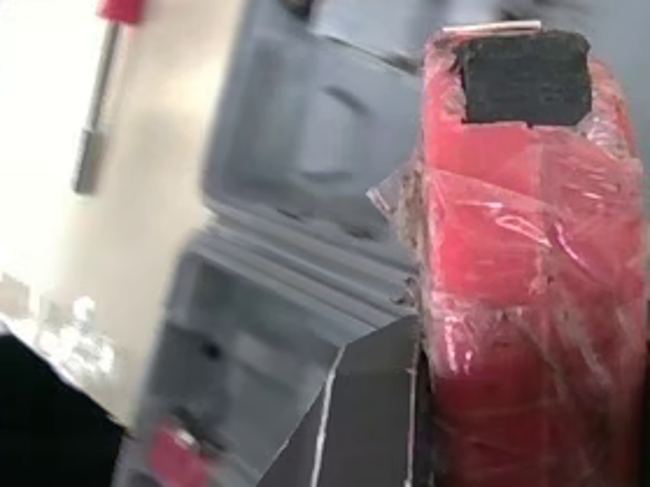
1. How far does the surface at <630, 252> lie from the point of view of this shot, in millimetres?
About 71 mm.
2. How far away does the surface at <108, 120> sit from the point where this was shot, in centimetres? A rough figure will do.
About 50 cm.
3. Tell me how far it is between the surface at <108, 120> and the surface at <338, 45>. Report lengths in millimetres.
About 241 mm.
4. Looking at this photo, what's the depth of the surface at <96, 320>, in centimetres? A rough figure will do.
About 46 cm.
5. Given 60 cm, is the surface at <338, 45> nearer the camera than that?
Yes.
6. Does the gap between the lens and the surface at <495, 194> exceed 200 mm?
No.
